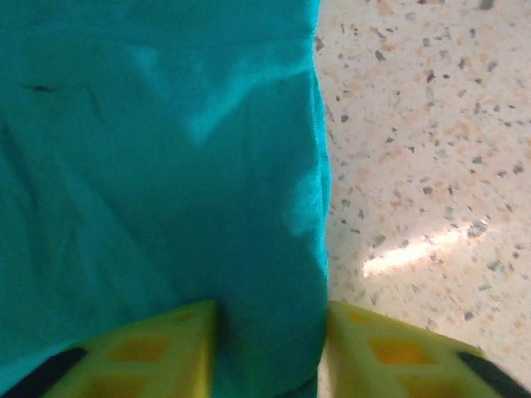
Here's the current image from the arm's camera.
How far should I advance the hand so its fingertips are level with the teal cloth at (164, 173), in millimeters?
9 mm
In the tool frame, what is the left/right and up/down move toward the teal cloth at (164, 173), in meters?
Left by 0.03 m / up by 0.04 m
